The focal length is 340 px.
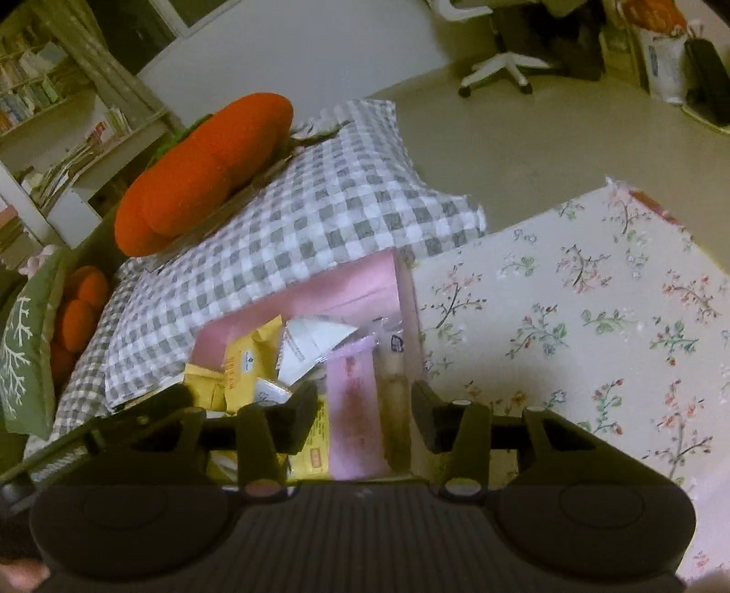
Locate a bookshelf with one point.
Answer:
[41, 105]

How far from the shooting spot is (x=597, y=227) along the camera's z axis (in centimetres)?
25.4

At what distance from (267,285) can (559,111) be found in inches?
51.71

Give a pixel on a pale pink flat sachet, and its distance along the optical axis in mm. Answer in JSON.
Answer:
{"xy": [354, 411], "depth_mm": 203}

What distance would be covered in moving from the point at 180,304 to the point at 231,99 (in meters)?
1.858

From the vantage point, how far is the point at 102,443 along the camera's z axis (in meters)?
0.120

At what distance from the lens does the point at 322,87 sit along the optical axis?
169.3 cm

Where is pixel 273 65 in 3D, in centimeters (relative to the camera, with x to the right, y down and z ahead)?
(-51.3, -141.3, 153.6)

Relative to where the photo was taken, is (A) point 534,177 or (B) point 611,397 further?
(A) point 534,177

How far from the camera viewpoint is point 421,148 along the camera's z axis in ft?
3.985

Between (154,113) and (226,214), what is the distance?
1776mm

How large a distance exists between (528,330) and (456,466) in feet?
0.661

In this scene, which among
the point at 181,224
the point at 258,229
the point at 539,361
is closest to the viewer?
the point at 539,361

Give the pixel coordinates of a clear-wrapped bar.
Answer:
(394, 402)

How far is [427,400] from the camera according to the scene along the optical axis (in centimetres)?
10.7

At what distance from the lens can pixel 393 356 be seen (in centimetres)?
25.5

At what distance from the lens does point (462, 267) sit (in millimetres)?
301

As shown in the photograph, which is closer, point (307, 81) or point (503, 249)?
point (503, 249)

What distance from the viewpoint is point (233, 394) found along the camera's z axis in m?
0.280

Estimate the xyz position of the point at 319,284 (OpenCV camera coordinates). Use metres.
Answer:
(-0.042, -0.025, 0.329)
